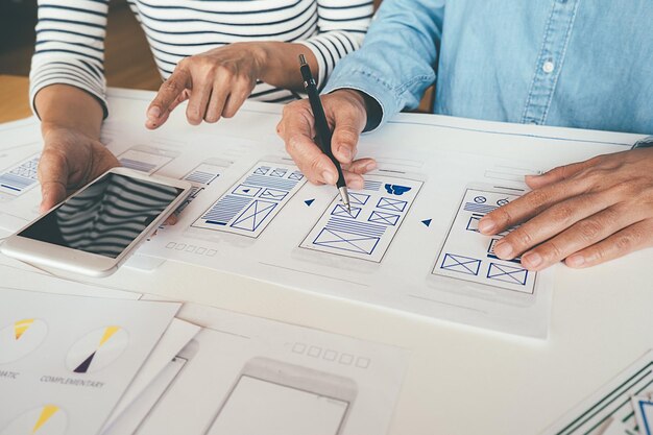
For this image, determine the depth of the black pen at (322, 125). Use centimetres. Leave out the unit. 52.4
For this image, determine the depth of the smartphone screen at (104, 216). Use centimetres. Leave out the unit. 45.8
For this image, determine the depth of point (169, 240). Use centimetres. Leave out the unit. 46.3
For this image, determine the depth of point (183, 82). Use centimetres. Leave out the unit. 57.7
